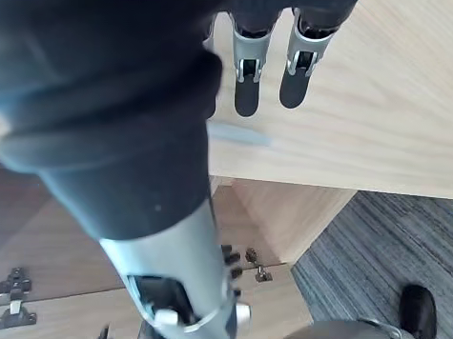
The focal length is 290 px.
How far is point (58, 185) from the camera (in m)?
0.091
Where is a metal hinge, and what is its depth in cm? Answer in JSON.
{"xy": [15, 287], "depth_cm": 50.2}
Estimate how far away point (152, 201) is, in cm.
10.2
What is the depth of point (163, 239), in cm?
11.6
